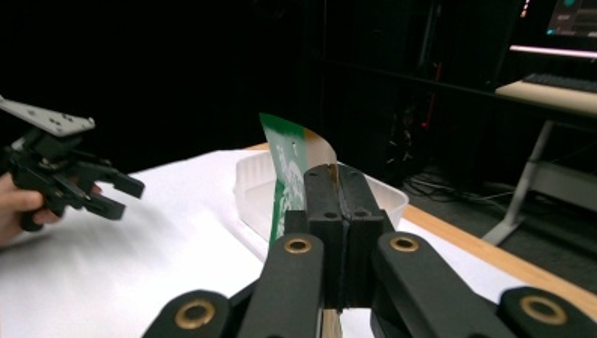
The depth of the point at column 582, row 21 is 122.0 cm.
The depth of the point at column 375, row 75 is 131.9 cm.
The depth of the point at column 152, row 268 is 42.0 cm.
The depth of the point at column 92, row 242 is 45.7 cm.
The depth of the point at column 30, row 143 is 38.0 cm.
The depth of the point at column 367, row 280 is 8.1 cm.
